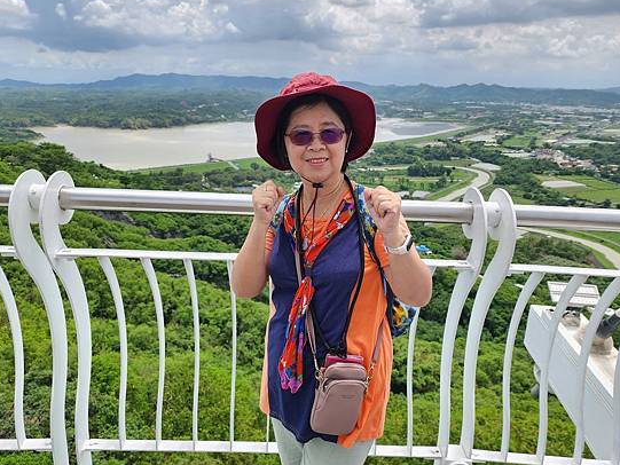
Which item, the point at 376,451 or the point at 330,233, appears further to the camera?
the point at 376,451

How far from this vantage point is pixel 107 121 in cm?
3728

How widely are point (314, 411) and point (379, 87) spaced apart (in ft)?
140

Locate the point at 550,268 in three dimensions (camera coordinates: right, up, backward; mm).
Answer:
(811, -122, -1671)

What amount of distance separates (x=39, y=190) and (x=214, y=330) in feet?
17.1

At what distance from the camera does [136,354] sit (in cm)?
860

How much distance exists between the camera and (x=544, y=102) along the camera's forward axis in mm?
55399

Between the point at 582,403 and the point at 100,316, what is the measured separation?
30.2 feet

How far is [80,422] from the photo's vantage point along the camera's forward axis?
6.14ft

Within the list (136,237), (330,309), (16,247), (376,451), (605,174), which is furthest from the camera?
(605,174)

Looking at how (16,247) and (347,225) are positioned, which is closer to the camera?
(347,225)

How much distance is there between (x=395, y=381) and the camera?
726 centimetres

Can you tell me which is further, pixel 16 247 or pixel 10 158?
pixel 10 158

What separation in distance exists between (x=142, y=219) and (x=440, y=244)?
15.9 metres

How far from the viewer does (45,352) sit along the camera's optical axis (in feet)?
17.6

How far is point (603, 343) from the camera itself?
8.82 feet

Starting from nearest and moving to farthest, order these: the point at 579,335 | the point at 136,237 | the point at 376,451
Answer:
the point at 376,451, the point at 579,335, the point at 136,237

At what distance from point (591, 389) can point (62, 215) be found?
132 inches

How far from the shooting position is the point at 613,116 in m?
40.7

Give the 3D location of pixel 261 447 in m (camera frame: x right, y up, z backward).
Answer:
(-0.19, -0.83, -1.91)

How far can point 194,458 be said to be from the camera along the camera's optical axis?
2576mm

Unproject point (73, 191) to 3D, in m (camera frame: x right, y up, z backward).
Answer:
(-0.76, 0.13, -1.58)

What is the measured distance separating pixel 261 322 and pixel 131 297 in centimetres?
212
